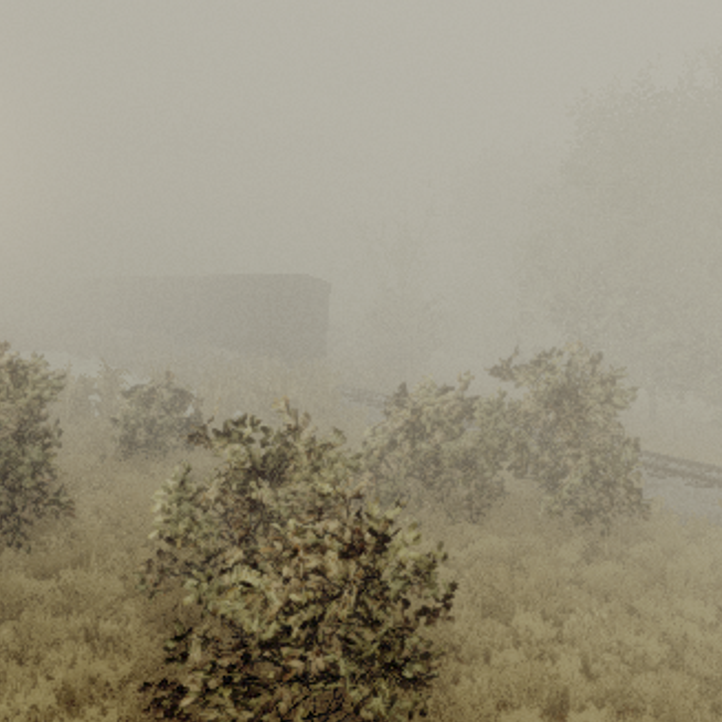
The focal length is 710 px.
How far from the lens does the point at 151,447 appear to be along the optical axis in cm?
1601

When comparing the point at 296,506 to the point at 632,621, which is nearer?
the point at 296,506

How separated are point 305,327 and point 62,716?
28.8m

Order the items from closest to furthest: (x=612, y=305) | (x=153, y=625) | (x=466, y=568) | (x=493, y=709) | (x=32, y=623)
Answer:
(x=493, y=709), (x=32, y=623), (x=153, y=625), (x=466, y=568), (x=612, y=305)

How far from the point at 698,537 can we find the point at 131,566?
32.2 feet

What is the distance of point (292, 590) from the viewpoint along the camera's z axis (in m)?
5.67

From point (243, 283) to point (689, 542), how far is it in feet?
86.2

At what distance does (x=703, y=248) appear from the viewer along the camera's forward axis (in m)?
27.7

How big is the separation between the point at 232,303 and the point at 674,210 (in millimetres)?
20760

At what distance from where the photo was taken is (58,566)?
30.4ft

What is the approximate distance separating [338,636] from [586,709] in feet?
8.01

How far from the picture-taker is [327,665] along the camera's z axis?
225 inches

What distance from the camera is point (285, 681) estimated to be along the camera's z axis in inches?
203

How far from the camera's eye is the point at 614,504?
39.8 feet

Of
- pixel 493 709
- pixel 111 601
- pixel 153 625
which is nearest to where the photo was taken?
pixel 493 709

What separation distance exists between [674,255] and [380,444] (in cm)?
1924

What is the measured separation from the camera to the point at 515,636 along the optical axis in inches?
327

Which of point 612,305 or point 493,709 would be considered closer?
point 493,709

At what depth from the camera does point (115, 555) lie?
10061 mm

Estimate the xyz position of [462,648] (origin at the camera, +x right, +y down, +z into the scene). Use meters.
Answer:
(1.17, 3.30, 7.76)

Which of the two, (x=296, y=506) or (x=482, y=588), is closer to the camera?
(x=296, y=506)

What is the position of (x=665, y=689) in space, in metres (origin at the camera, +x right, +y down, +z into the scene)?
(3.04, 3.28, 6.59)
